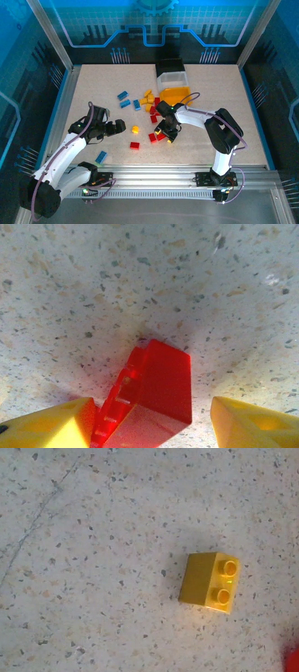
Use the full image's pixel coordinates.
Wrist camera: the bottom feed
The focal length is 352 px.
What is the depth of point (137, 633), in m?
0.210
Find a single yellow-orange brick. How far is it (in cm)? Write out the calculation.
Pixel: (211, 580)
Edge pixels: (204, 606), (217, 552)
Size in the image = sqrt((217 - 204)**2 + (606 - 552)**2) = 56 px
True size ~ 3.1 cm
Depth = focal length * true size / size in the image = 352 * 3.1 / 56 = 19.5 cm
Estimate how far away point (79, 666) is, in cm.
19.8
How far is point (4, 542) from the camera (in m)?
0.176
